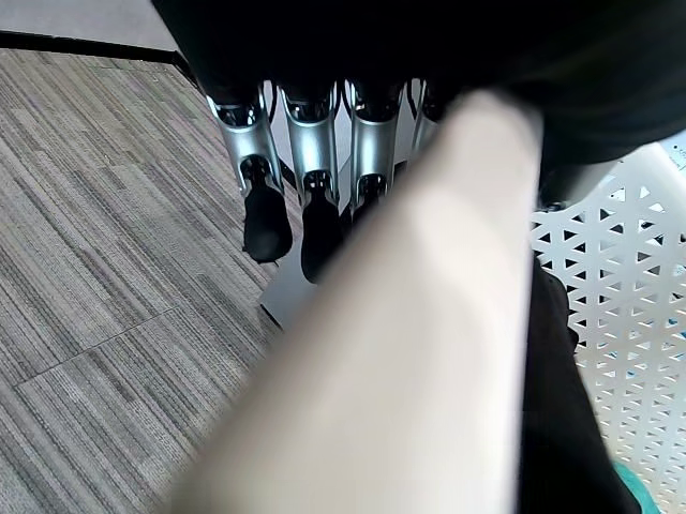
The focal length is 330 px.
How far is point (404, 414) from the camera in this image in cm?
6.0

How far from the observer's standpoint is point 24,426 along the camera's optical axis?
0.545m

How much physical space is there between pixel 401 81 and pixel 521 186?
0.112 feet

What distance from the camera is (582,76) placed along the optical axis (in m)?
0.055

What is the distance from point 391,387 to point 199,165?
1262 mm

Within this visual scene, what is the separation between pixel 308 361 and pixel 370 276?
21mm

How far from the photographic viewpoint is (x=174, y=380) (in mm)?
704

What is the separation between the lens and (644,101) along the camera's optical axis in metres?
0.056

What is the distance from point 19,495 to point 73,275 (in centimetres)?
41.5

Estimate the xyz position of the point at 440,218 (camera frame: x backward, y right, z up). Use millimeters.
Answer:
(-71, 19, 12)

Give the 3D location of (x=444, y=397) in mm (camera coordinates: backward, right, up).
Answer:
(-61, 17, -22)

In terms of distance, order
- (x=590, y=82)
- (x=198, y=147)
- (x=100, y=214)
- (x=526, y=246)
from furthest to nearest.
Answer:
1. (x=198, y=147)
2. (x=100, y=214)
3. (x=526, y=246)
4. (x=590, y=82)

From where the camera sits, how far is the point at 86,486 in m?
0.543

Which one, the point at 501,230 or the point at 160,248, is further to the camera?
the point at 160,248

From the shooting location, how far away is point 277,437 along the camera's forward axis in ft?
0.202

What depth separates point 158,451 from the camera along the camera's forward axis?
0.619m

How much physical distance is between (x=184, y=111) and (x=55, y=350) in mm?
1001

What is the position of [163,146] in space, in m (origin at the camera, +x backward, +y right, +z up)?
(-1.098, -0.611, 0.424)

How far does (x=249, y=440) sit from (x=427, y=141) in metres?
0.074

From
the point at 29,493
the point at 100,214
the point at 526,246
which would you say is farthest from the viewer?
the point at 100,214

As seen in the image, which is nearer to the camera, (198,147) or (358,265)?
(358,265)

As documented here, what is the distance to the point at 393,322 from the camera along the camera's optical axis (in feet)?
0.214
